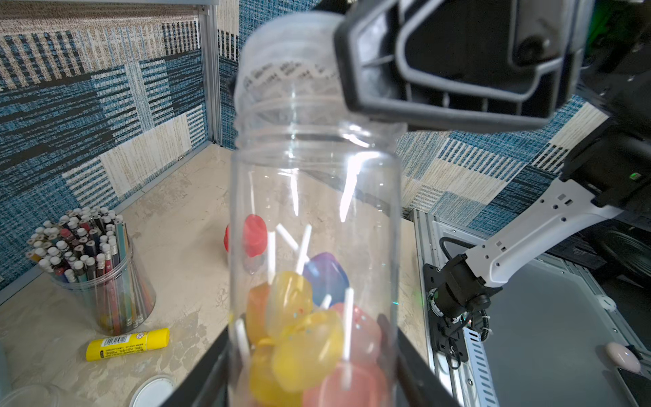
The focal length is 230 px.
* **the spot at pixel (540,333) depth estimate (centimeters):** 52.2
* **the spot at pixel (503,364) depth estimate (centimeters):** 45.4
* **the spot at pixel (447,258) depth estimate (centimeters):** 59.6
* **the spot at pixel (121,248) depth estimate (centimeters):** 27.8
